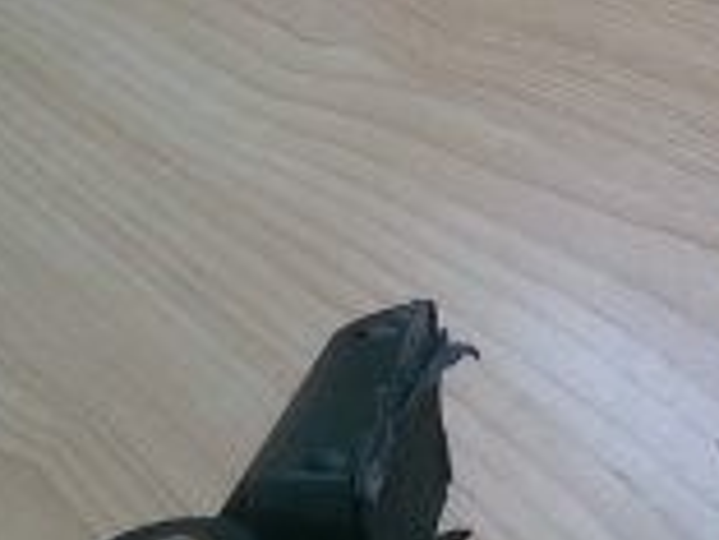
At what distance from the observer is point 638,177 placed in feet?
0.650

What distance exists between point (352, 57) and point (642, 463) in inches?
5.48

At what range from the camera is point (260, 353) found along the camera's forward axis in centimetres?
21.8

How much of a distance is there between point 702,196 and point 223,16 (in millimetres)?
159

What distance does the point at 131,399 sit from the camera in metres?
0.227

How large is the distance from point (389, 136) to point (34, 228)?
99 millimetres

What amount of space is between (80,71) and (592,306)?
0.186 meters

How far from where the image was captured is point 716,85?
0.203m

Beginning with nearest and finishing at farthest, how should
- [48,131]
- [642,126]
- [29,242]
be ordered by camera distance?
[642,126] → [29,242] → [48,131]

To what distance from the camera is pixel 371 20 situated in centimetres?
26.7

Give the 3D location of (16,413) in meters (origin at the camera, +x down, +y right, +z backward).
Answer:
(0.032, -0.074, -0.241)

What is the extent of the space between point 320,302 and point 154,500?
0.168 ft

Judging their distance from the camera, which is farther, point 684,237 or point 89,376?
point 89,376

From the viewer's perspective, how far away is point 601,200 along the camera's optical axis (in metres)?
0.199

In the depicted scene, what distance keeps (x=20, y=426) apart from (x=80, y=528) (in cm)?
3.5

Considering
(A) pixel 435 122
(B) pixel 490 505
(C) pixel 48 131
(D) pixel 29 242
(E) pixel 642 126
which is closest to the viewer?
(B) pixel 490 505

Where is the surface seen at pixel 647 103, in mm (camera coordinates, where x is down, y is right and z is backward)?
(-36, 61, -209)

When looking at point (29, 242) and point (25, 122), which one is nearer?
point (29, 242)

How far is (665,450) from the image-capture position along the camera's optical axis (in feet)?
0.532

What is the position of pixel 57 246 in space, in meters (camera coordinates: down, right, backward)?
(-0.005, -0.072, -0.269)

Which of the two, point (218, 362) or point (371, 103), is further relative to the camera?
point (371, 103)

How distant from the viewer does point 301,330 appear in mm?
216

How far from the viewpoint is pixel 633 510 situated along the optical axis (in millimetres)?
159
